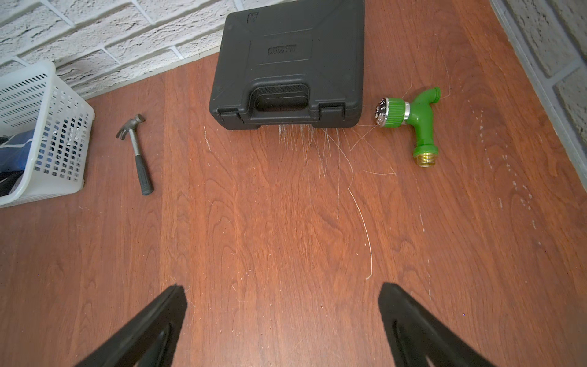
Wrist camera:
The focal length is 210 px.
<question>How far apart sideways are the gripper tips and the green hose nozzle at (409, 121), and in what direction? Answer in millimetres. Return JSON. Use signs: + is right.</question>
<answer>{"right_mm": 175}</answer>
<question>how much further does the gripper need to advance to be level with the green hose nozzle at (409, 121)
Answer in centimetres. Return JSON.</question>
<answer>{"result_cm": 23.7}</answer>
